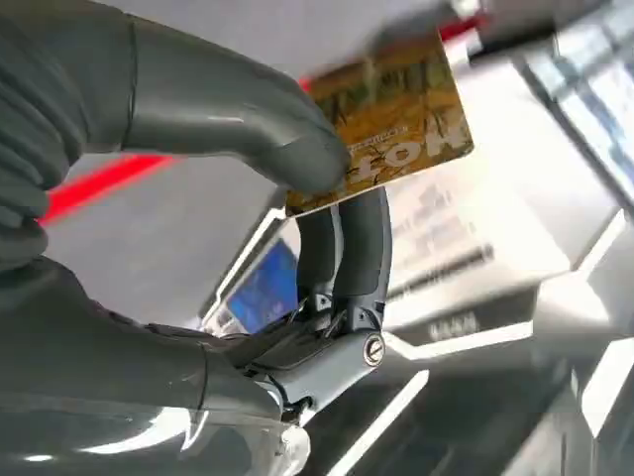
What depth would a depth sensor at the camera report for pixel (x=457, y=210)?
About 3.22 m
camera to pixel (x=612, y=256) distance pls
About 2.90 m
How far is pixel (x=457, y=210) to pixel (x=612, y=256)?
About 1.12 m
